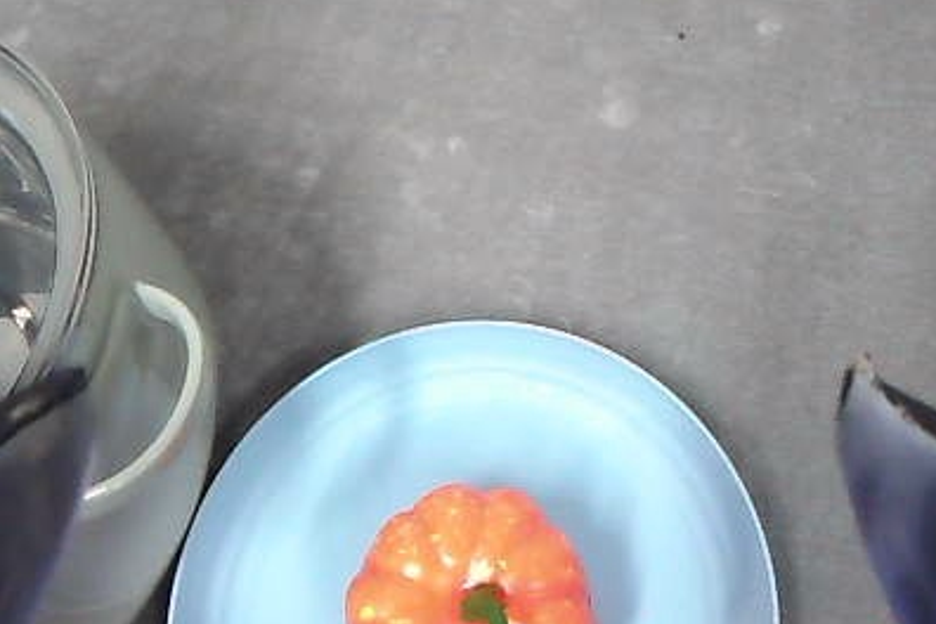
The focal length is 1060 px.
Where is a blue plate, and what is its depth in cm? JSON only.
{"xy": [542, 412], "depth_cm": 40.2}
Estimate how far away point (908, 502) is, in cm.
11.2
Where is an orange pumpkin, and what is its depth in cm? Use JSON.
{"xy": [469, 582], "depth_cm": 31.7}
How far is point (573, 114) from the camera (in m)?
0.489
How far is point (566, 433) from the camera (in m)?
0.397
